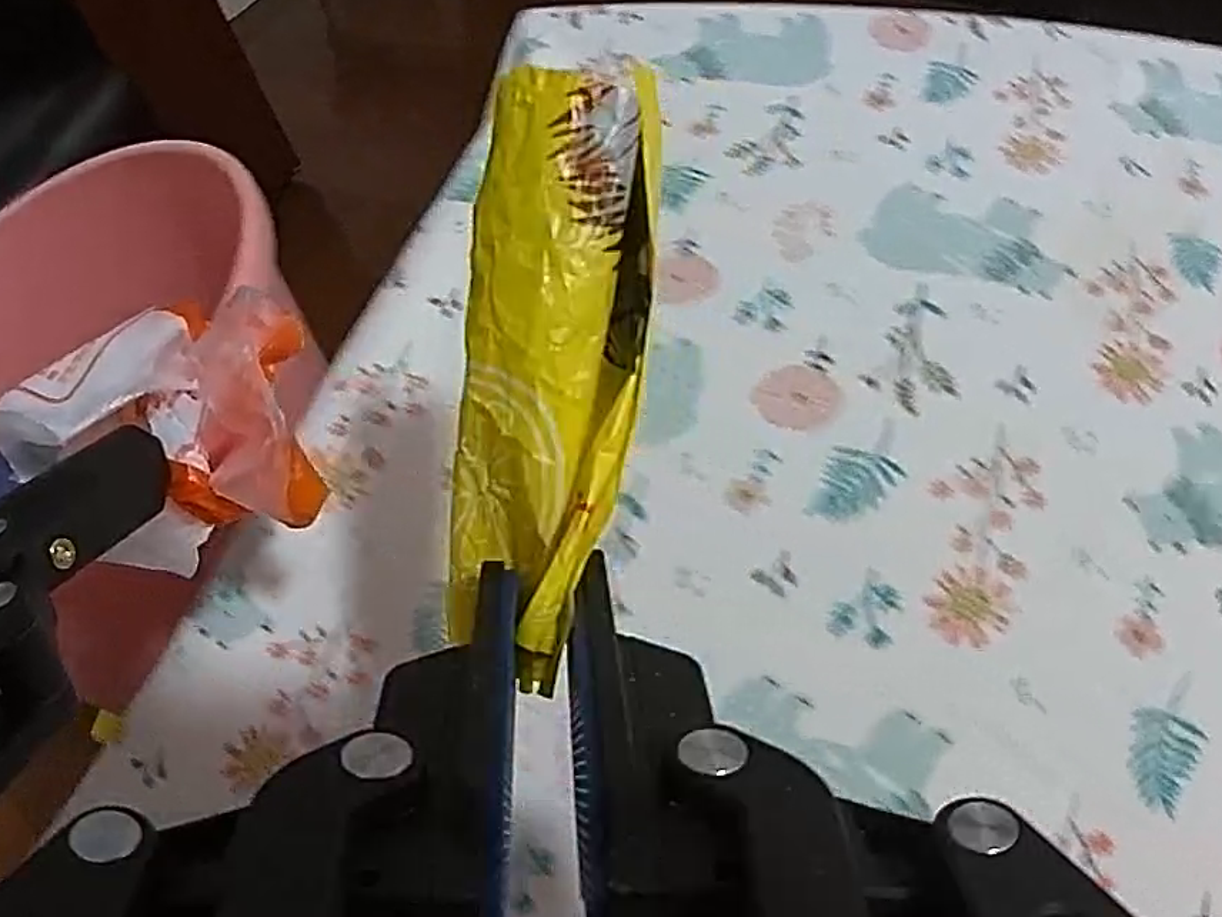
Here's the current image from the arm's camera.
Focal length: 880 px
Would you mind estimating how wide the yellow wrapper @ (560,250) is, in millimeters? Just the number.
25
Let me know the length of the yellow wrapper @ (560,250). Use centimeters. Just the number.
8.9
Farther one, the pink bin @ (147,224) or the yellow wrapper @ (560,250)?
pink bin
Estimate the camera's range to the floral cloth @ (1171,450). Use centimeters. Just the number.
18.5
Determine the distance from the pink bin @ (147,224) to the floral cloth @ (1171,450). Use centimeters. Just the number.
40.0
